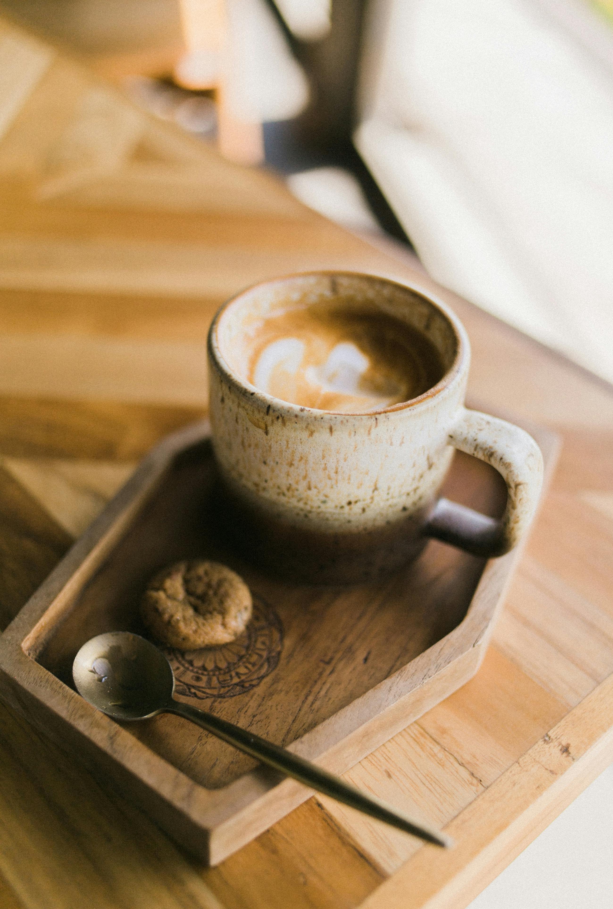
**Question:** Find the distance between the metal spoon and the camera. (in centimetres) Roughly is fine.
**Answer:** 31

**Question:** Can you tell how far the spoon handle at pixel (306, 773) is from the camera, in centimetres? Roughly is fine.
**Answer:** 28

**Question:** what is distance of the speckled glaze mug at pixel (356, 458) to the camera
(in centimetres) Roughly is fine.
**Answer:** 31

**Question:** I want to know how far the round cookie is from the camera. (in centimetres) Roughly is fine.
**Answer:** 33

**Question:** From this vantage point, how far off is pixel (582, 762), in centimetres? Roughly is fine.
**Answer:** 32

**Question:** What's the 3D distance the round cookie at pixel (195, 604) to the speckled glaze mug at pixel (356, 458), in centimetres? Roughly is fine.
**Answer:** 7

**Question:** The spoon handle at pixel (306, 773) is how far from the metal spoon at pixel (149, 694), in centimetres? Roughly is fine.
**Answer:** 6

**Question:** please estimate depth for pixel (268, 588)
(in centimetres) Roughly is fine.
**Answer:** 35

